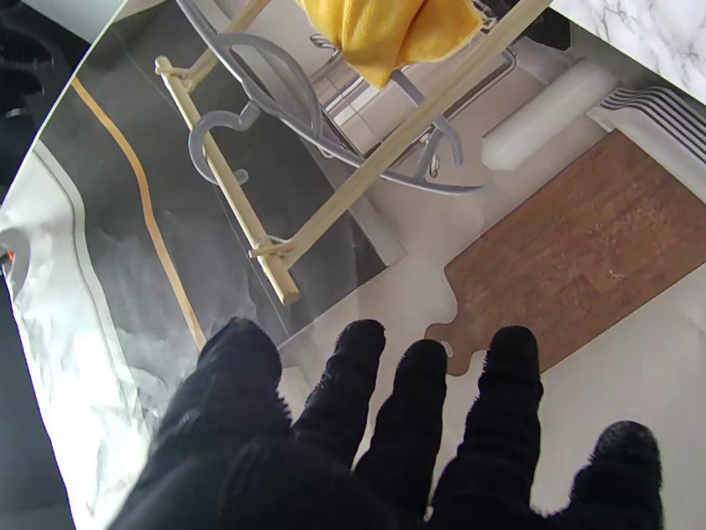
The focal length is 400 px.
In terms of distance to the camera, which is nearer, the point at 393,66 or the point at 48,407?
the point at 393,66

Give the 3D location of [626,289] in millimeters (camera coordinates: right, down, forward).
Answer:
(270, 24, 381)

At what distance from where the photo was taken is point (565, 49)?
1.568ft

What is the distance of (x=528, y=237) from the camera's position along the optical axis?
0.44 metres

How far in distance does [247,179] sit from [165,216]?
0.19 metres

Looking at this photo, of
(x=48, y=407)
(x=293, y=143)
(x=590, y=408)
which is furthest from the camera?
(x=48, y=407)

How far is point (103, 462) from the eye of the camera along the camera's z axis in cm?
72.7

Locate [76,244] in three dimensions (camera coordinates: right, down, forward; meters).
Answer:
(-0.589, -0.044, 0.885)

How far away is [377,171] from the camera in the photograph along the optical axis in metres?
0.31

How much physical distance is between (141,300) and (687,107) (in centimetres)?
82.7

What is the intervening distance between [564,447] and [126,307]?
740mm

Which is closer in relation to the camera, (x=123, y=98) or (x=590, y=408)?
(x=590, y=408)

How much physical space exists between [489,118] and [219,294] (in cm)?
47.0

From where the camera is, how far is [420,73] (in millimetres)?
584

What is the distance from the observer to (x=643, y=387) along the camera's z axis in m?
0.36

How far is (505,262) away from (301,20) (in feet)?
1.83

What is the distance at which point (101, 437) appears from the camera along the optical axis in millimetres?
741

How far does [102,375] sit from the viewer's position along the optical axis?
765 millimetres

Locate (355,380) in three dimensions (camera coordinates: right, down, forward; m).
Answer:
(0.001, 0.033, 0.114)

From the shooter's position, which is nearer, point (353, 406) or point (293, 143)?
point (353, 406)

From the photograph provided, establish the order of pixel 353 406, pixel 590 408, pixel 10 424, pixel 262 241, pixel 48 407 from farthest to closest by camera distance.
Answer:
pixel 10 424 > pixel 48 407 > pixel 590 408 > pixel 262 241 > pixel 353 406

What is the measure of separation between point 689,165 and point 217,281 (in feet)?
2.05

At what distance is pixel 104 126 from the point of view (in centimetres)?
89.8
